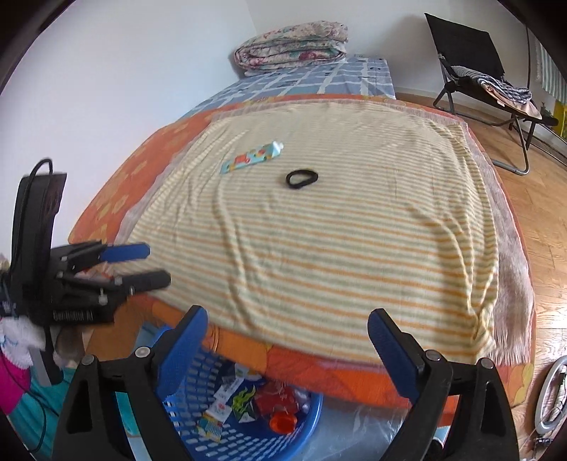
### How far away does the surface at (169, 409) sit from the point where this was shot? Reply in plain English.
Approximately 0.221 m.

### In this picture, how far from the camera is the surface at (408, 382)? Reply in plain English.
Roughly 0.062 m.

### Is the surface at (370, 179) nearer to the camera than the surface at (298, 377), or the other way round? Reply in plain English.
Pretty sure it's the surface at (298, 377).

### Tell me the distance from the viewpoint to the surface at (464, 206). Reply in plain English.
I'd estimate 0.201 m.

### Estimate, in the real 3D scene, the distance from the surface at (298, 377) to the surface at (169, 409). Reply in plain English.
About 0.234 m.

### Where along the depth axis is the surface at (369, 152), counting from the camera? Reply in plain English.
Estimated at 0.282 m.

### What's the range from the camera to the surface at (323, 142)? Reply in plain English.
The depth is 0.320 m.

